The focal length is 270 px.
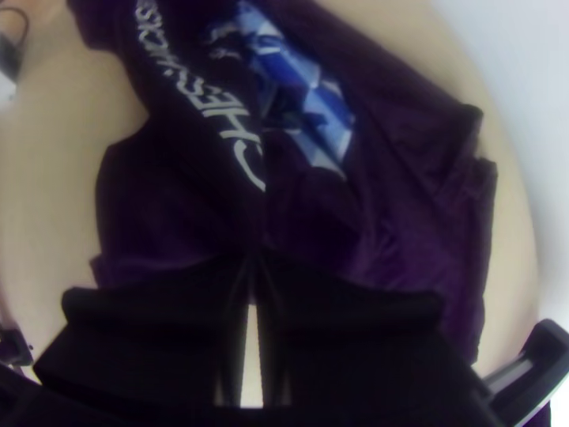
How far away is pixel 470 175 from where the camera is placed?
247 mm

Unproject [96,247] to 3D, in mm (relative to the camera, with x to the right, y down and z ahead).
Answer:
(-164, 35, 197)

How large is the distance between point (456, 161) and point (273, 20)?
229mm

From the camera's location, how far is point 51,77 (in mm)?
195

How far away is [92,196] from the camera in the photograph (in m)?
0.20

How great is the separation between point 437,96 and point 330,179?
0.19m

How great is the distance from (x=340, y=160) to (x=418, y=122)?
0.392ft

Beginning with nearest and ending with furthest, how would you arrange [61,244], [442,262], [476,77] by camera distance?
[61,244] → [442,262] → [476,77]

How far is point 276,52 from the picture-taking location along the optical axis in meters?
0.19

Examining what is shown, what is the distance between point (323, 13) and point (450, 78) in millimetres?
202

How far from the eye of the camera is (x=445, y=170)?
24.4 cm

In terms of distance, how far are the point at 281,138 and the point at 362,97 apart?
10.4 centimetres

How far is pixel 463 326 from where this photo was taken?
0.837 ft

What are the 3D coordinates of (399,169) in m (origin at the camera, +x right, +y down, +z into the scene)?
(0.113, -0.040, 0.246)

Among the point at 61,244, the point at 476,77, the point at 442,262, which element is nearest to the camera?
the point at 61,244

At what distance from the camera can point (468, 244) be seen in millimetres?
259

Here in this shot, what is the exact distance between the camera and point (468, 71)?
0.31 meters

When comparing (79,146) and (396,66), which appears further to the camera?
(396,66)

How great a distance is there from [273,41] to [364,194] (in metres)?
0.15

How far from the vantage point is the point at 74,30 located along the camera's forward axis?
201 mm

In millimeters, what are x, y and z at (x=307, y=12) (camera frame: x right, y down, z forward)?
(33, -226, 246)

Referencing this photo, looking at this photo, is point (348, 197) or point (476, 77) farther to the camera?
point (476, 77)

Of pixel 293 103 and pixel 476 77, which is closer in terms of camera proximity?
pixel 293 103
